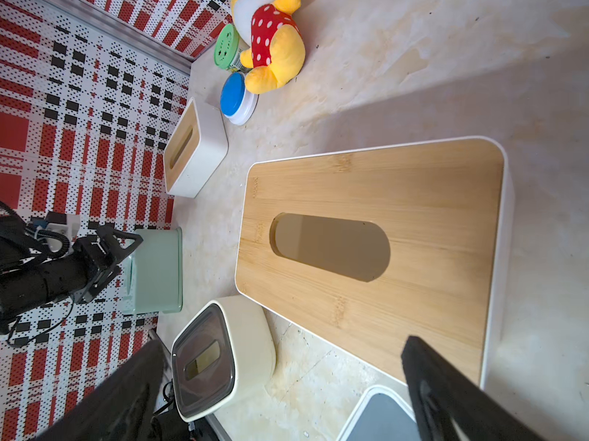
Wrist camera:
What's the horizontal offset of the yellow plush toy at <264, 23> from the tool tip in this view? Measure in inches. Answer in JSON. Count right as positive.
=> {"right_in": -0.9}
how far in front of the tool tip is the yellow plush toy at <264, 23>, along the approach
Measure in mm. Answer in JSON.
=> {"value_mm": 348}
